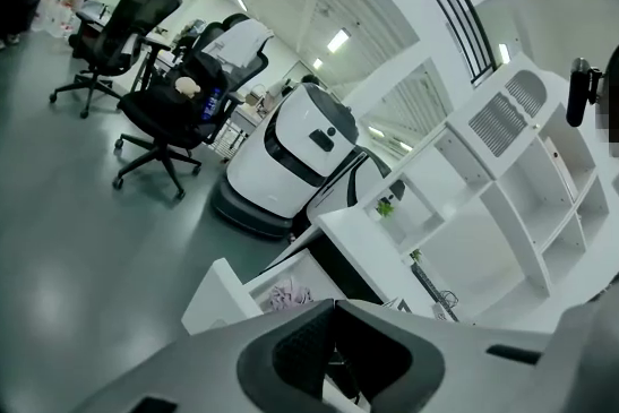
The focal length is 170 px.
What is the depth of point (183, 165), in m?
1.039
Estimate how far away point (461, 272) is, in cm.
99.4
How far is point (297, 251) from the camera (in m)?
0.457
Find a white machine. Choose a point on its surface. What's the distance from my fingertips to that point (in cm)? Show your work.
Where the fingertips would meet: pixel (341, 296), depth: about 11.0 cm
White machine: pixel (299, 145), depth: about 93.8 cm
Ahead = object depth - fingertip depth = 93.8 - 11.0 = 82.8 cm
Right of the fingertips: about -18.6 cm
Down from the fingertips: about -47.9 cm
Total distance = sqrt(ahead^2 + right^2 + down^2) = sqrt(82.8^2 + (-18.6)^2 + (-47.9)^2) = 97.4 cm
